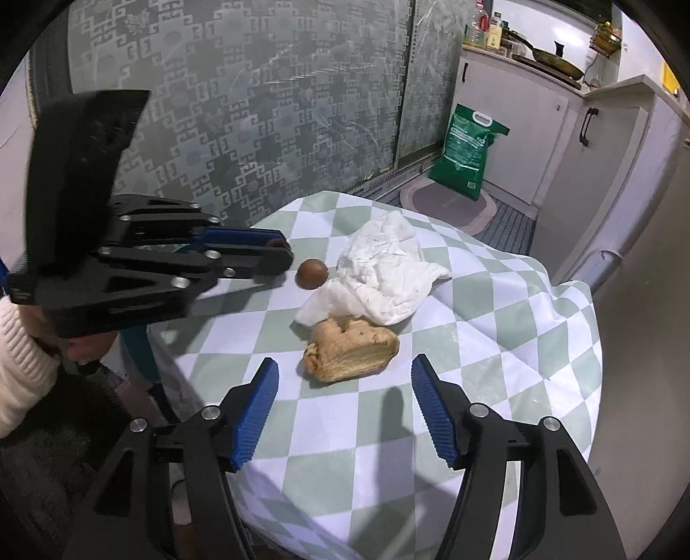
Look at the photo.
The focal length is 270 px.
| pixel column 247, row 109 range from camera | 38.8 cm. |
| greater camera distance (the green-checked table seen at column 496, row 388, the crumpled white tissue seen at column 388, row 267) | The crumpled white tissue. |
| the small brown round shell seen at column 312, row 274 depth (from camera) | 16.4 cm. |
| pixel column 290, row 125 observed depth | 48.7 cm. |
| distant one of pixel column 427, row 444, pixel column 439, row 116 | Pixel column 439, row 116. |
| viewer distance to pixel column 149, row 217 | 12.7 cm. |
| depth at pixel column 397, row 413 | 11.9 cm. |
